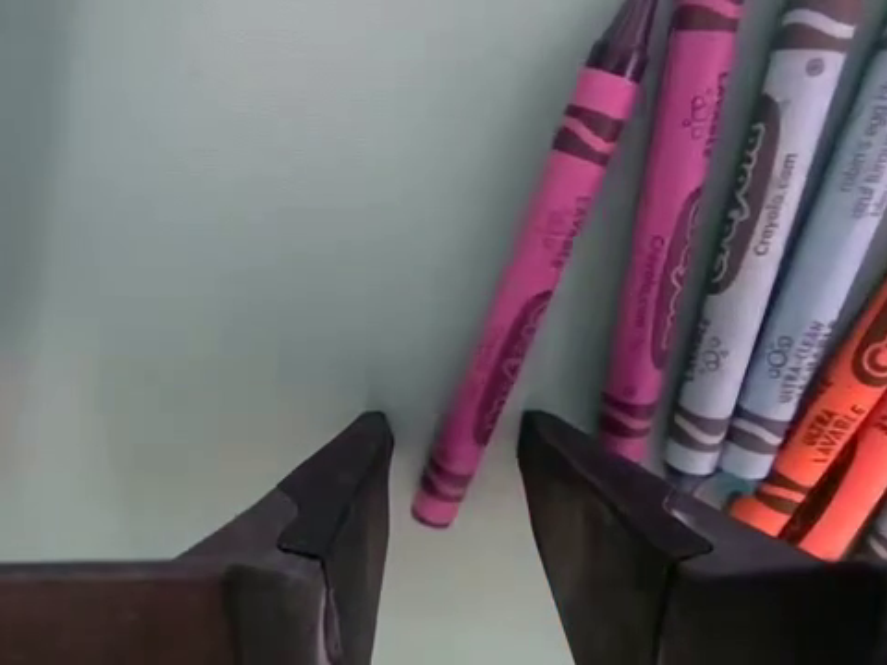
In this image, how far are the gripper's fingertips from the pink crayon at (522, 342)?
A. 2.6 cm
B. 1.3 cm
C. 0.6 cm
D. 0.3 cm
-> A
